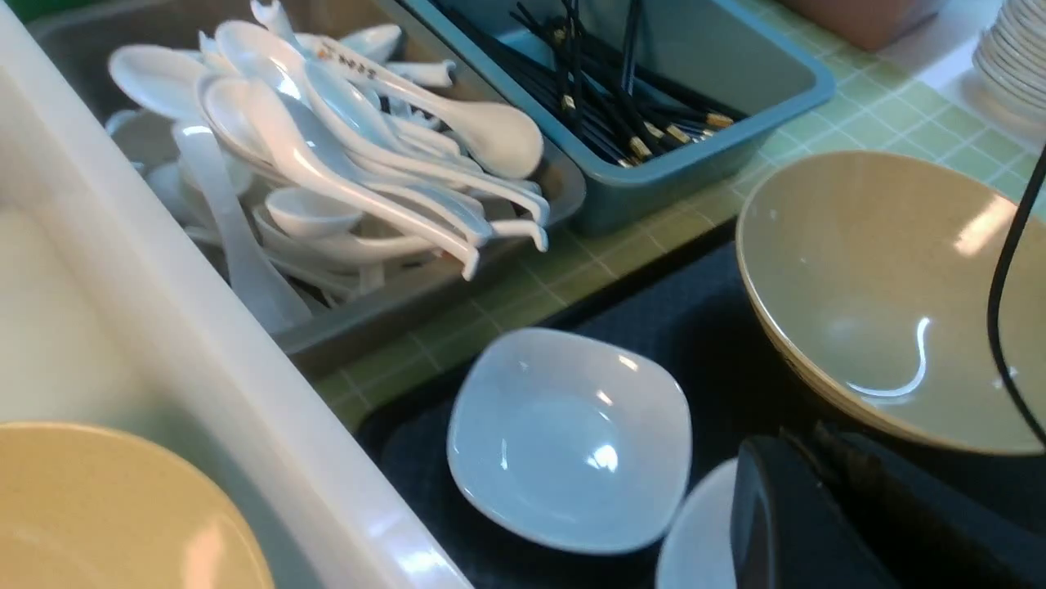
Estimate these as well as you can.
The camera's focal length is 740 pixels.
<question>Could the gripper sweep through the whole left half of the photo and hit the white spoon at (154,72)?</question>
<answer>yes</answer>
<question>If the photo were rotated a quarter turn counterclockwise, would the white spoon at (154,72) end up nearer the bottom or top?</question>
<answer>bottom</answer>
